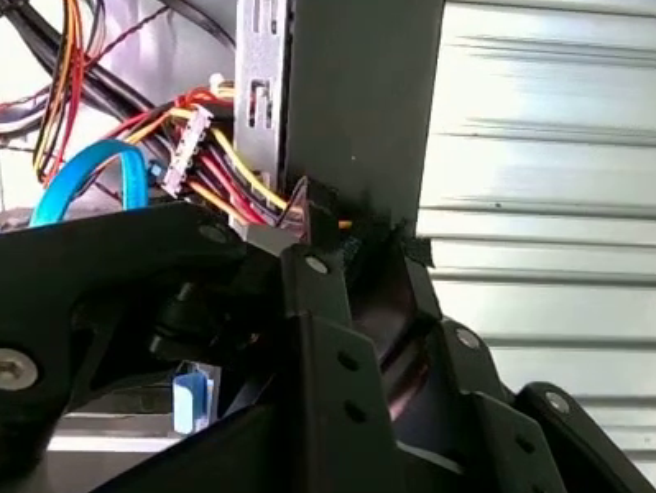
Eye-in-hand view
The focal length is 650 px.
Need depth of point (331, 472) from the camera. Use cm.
Maybe 7.1 cm.
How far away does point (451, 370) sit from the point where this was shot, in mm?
Somewhere near 114 mm.
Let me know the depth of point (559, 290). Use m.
Estimated at 0.379 m.
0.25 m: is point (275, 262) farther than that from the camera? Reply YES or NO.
NO.
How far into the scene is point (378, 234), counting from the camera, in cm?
The camera is 16.5 cm from point (378, 234).
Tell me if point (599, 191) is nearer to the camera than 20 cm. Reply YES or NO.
NO.
